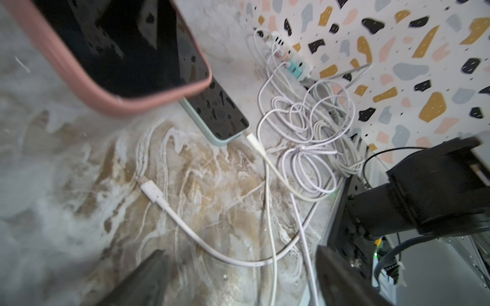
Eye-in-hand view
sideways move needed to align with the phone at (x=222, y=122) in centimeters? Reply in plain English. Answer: 2.5 cm to the left, more or less.
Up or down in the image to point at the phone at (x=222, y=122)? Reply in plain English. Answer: The gripper should go up.
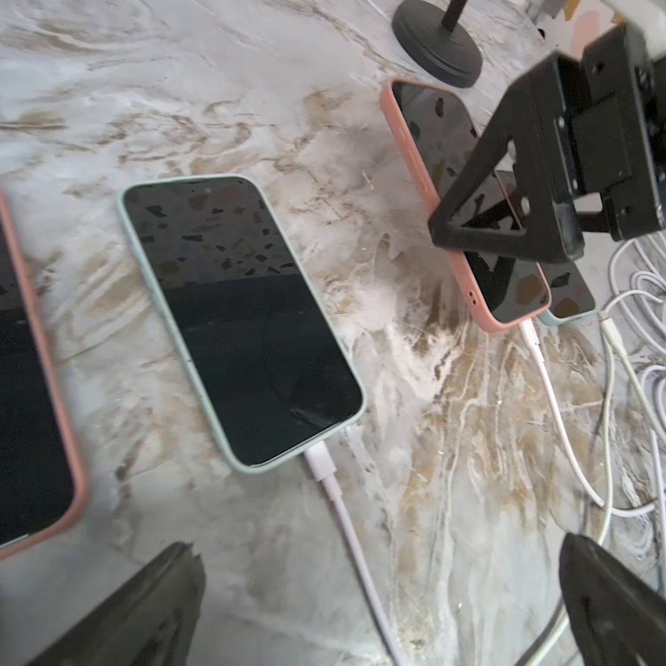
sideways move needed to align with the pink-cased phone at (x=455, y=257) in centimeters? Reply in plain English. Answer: 4.1 cm to the right, more or less.
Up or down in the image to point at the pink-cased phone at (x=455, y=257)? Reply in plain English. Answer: The gripper should go up.
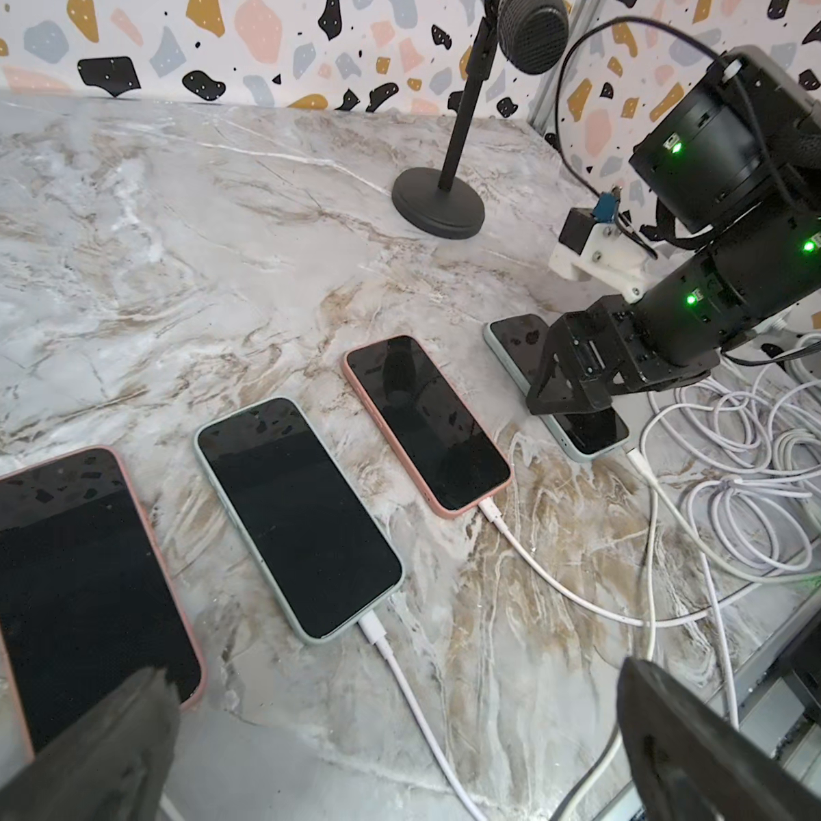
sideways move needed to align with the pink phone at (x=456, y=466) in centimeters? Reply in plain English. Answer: 4.3 cm to the right, more or less.
